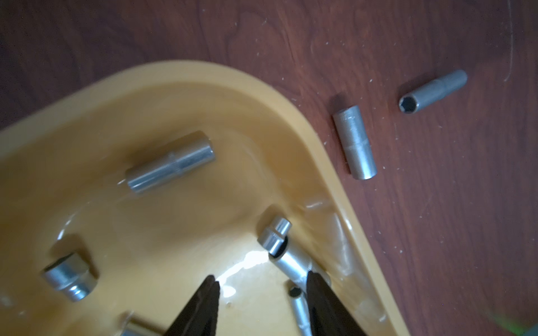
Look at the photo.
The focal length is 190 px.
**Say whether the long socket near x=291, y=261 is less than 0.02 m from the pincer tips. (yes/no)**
No.

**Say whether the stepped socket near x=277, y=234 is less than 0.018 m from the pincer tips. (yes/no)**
No.

